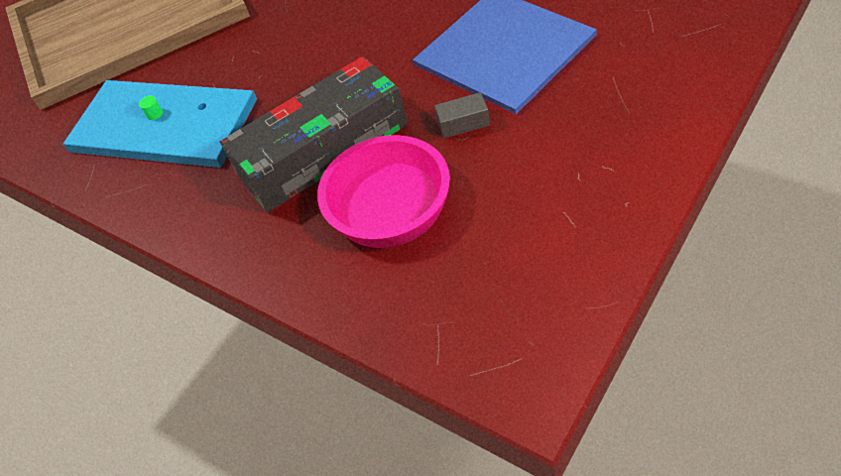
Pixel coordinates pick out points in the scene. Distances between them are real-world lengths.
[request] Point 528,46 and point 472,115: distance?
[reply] 8 centimeters
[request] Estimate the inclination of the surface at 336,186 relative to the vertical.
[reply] 20 deg
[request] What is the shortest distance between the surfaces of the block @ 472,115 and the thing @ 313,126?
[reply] 2 centimeters
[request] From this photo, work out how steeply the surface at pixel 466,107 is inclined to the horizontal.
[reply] 0 deg
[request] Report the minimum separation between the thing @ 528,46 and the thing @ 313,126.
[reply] 4 centimeters
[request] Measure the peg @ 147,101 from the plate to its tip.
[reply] 1 centimeter
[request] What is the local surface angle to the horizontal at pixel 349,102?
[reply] 0 deg
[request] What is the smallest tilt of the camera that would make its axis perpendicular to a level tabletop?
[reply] 38 deg
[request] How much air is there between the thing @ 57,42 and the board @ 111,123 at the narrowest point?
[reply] 1 centimeter
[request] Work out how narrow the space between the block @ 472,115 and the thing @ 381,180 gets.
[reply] 2 centimeters
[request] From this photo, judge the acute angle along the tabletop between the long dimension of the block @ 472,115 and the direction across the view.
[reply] 13 deg
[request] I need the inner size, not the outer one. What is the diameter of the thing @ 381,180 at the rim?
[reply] 7 centimeters
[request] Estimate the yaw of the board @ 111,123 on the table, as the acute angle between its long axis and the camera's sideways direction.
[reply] 15 deg
